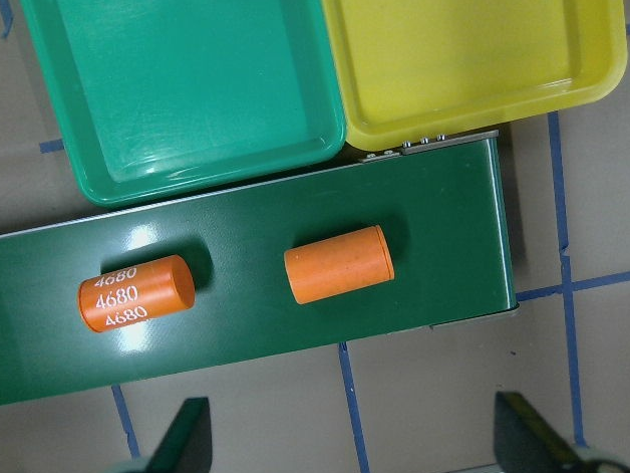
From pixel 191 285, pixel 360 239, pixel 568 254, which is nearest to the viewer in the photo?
pixel 360 239

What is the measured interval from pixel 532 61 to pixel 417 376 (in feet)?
1.087

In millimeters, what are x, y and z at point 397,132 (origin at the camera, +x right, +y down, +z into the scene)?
(74, -94, 416)

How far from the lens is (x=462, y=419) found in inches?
19.92

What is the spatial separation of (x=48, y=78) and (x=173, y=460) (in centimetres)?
41.0

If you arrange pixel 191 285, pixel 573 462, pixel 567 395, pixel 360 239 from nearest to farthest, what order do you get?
pixel 573 462, pixel 360 239, pixel 191 285, pixel 567 395

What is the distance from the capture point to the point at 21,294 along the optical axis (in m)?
0.406

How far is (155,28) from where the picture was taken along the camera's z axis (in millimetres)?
421

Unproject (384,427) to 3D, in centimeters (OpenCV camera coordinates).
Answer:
(7.6, 20.8, 50.6)

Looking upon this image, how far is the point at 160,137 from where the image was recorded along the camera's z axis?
1.447 feet

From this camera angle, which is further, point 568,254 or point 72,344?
point 568,254

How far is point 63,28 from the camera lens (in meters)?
0.421

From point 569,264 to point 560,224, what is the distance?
44 millimetres

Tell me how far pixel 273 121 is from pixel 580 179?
305mm

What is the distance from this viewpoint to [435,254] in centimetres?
39.9

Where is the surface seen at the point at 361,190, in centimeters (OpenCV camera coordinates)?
(3.9, -3.9, 38.9)

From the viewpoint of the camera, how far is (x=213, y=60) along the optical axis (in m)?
0.426

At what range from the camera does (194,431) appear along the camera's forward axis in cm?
12.7

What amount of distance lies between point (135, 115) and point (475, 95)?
32.0cm

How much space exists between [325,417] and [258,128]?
312 mm

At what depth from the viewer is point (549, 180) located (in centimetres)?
45.2

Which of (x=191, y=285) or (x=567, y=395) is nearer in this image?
(x=191, y=285)

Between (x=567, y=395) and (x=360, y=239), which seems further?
(x=567, y=395)
